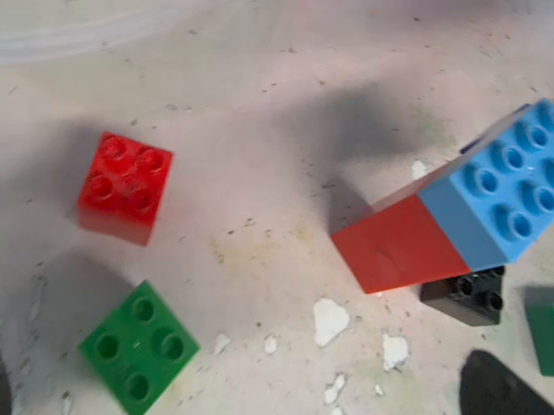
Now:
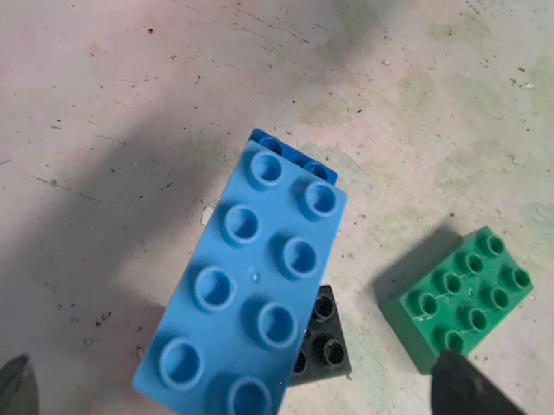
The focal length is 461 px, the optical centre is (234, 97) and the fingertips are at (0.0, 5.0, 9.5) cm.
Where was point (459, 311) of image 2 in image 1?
out of view
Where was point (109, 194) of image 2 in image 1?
[354, 111]
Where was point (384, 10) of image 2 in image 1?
out of view
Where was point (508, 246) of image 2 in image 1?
out of view
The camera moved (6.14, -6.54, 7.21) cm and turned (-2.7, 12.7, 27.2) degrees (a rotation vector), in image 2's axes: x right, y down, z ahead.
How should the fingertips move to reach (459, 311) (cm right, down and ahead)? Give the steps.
Match in image 1: out of view, so can't triangulate
Depth by eye ≈ 20.0 cm
Right of the camera ≈ 9.8 cm
Down from the camera ≈ 8.7 cm
Offset = (right, down, depth) - fingertips = (9.8, 8.7, 20.0) - (0.0, 5.0, 9.5) = (9.8, 3.7, 10.5) cm
Between the fingers? no
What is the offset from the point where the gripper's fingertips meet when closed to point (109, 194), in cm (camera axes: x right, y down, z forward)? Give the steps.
Match in image 1: (354, 111)
Lens distortion: small
Corrected for the turn = (354, 111) rotated by (2.7, -12.7, -27.2) degrees = (241, 59)
Disparity in y = 59 - 194 = -135 px
Pixels from centre = 59 - 97 = -38 px
Depth = (focal length × move down - pixels from centre × move ahead) / disparity = (461 × (-6.54) - (-38) × 7.21) / (-135) = (-3014.94 - (-273.98)) / (-135) = -2740.96 / (-135) = 20.3 cm
Right of the camera ≈ -5.5 cm
Down from the camera ≈ 4.0 cm
Offset = (right, down, depth) - fingertips = (-5.5, 4.0, 20.3) - (0.0, 5.0, 9.5) = (-5.5, -1.0, 10.8) cm
Between the fingers? no
